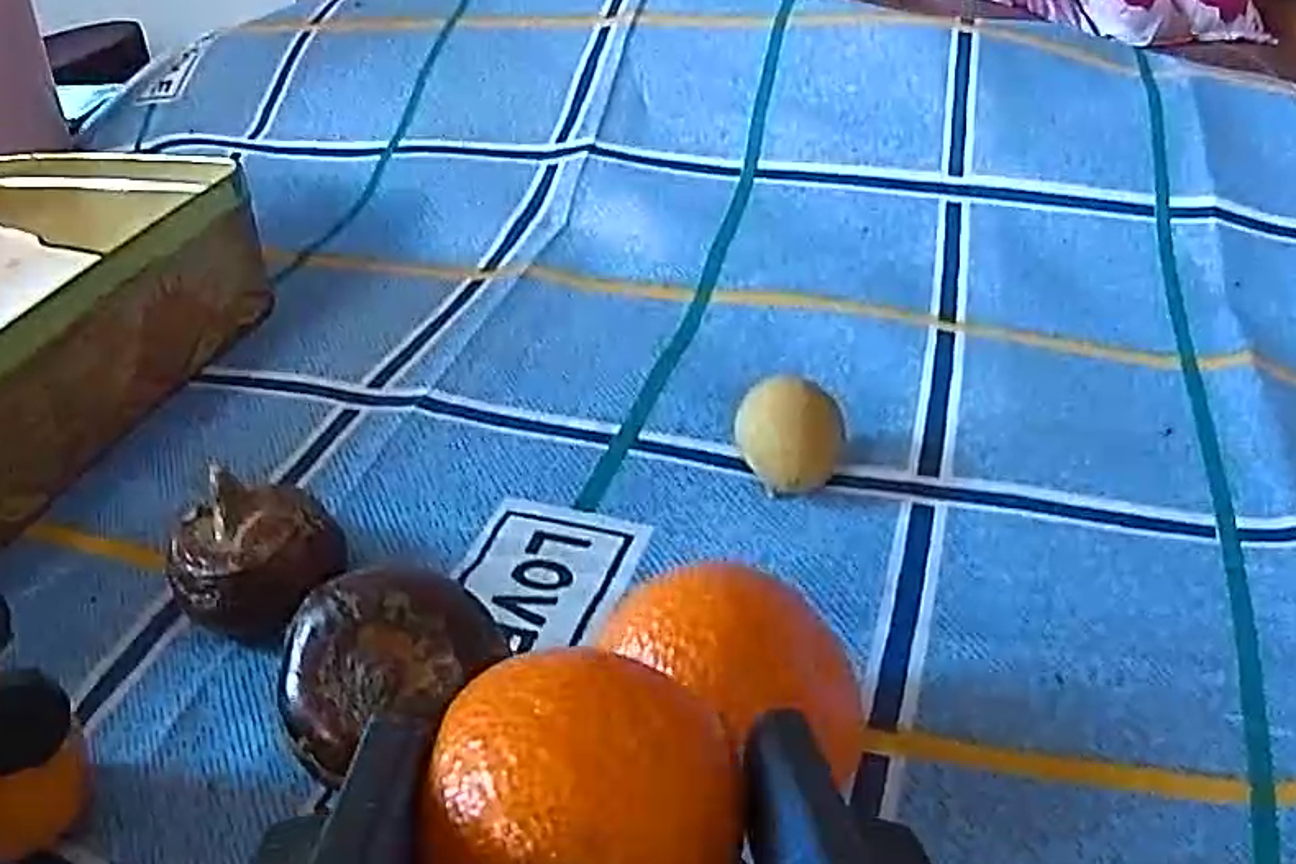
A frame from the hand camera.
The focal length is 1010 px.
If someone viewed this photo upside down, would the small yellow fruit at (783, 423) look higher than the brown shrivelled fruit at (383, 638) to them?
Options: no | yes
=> no
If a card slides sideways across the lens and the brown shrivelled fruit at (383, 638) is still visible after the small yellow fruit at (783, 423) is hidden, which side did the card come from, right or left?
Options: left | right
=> right
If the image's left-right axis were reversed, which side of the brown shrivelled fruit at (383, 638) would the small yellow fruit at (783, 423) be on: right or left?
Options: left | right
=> left
